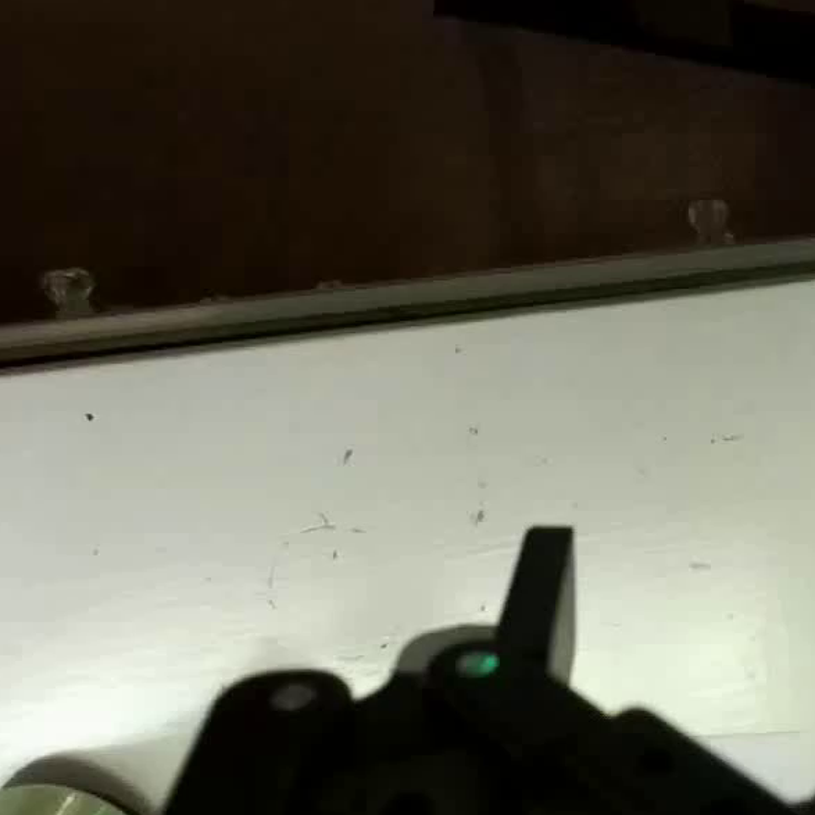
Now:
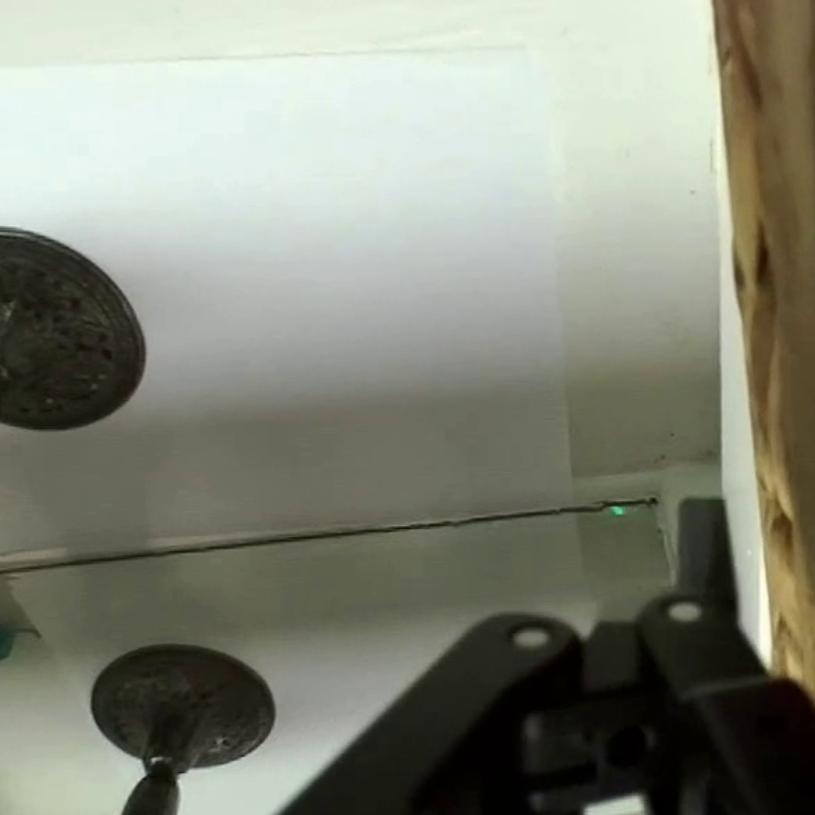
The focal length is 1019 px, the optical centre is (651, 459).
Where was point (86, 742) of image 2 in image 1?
out of view
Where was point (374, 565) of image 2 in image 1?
out of view
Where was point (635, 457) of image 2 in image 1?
out of view
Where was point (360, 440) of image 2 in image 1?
out of view
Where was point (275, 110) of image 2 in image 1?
hidden
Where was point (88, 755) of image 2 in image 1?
out of view
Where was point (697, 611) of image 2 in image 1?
on the gripper
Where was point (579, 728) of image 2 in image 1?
on the gripper
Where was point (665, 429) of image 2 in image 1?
out of view
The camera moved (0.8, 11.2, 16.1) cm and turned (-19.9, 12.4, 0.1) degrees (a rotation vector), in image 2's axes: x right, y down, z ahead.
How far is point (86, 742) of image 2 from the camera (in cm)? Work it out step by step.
Match in image 1: out of view, so can't triangulate
Estimated depth ≈ 56.2 cm
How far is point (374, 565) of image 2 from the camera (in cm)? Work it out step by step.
Match in image 1: out of view, so can't triangulate
Estimated depth ≈ 52.4 cm
